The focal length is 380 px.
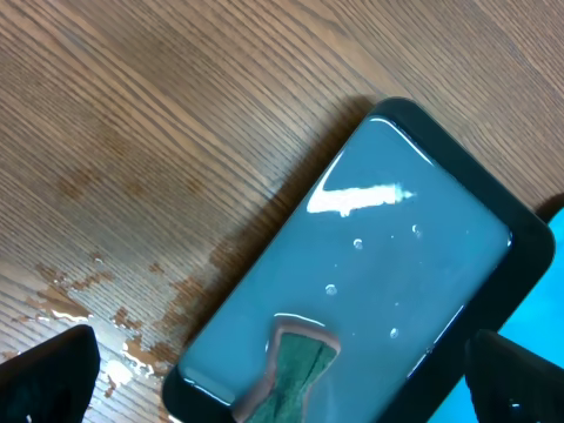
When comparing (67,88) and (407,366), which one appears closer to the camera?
(67,88)

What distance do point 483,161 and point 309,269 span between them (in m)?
0.170

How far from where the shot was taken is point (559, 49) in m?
0.312

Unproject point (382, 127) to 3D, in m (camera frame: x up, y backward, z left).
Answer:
(0.064, -0.290, -0.076)

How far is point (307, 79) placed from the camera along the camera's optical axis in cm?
28.3

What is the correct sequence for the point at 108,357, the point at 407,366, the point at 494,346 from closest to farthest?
the point at 494,346, the point at 108,357, the point at 407,366

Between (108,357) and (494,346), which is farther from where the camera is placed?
(108,357)

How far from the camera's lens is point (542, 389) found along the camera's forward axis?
0.069 m

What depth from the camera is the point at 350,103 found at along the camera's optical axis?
29.0 cm

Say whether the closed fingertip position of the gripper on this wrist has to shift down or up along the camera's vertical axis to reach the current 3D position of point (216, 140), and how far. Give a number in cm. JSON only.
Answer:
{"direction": "up", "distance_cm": 8.6}

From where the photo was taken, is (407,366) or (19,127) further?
(407,366)

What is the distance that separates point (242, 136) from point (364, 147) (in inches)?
3.64

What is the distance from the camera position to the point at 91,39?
0.257m

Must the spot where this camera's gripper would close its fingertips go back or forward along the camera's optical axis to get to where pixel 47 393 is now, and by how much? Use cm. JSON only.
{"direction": "back", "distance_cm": 1.9}

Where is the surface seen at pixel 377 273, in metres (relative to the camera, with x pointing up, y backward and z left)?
(-0.050, -0.307, -0.077)

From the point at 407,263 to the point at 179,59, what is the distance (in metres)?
0.233

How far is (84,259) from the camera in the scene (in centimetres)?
27.5

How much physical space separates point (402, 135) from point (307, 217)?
0.318 feet

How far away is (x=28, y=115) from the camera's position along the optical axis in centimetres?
25.7

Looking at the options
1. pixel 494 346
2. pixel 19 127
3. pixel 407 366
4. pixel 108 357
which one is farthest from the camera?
pixel 407 366

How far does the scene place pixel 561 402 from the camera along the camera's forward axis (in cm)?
6.4

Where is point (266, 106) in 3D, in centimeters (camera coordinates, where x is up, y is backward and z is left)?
(7.7, -28.1, 1.2)

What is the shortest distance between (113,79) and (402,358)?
31.3 cm

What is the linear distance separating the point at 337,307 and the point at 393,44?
0.209 meters

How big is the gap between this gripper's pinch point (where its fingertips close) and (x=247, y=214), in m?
0.198

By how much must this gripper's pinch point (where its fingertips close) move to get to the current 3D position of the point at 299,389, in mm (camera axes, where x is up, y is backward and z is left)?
(-100, -191, -13)

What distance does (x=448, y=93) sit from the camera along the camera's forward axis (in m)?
0.302
